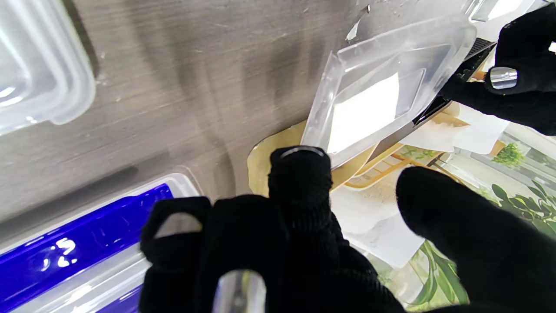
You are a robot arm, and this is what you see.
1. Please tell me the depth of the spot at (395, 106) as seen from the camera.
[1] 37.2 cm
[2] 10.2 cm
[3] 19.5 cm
3
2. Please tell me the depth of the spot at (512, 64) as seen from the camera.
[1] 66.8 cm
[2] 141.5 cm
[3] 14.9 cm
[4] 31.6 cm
3
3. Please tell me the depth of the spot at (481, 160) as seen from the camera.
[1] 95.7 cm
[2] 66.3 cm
2
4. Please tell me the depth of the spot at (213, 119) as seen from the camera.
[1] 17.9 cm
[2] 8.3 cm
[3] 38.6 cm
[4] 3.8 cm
1
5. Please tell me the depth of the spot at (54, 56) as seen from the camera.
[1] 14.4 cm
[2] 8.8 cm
2
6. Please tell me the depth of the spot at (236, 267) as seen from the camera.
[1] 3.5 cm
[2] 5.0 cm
2
